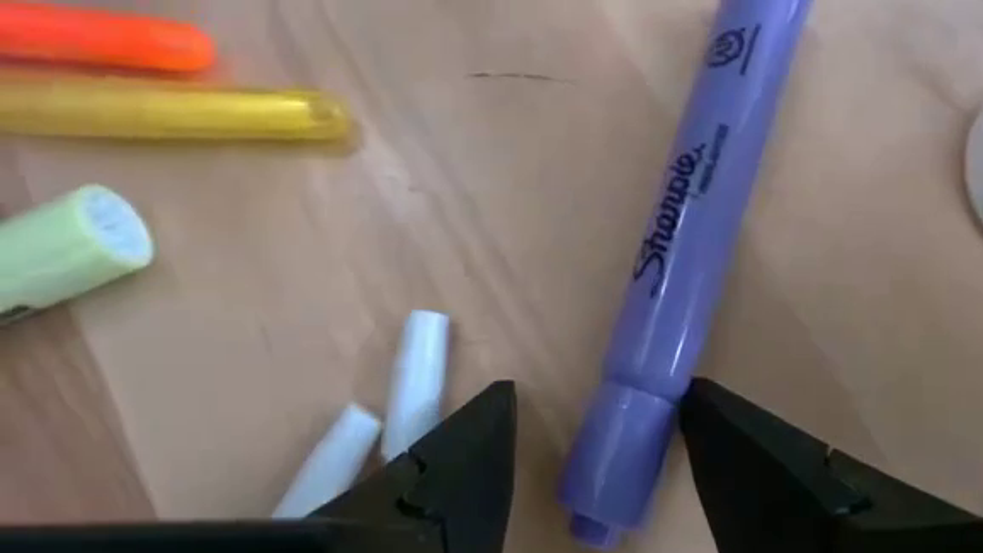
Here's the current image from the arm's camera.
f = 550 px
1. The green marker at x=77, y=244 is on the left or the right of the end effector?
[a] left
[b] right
a
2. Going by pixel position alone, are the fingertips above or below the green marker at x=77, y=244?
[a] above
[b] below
b
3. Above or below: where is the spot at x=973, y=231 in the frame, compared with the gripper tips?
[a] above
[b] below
a
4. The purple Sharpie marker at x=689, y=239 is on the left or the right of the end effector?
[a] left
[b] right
b
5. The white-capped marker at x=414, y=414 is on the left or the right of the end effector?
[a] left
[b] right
a
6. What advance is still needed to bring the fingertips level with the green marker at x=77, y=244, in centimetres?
0.6 cm
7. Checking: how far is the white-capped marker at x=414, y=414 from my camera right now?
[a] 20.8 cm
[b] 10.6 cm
b
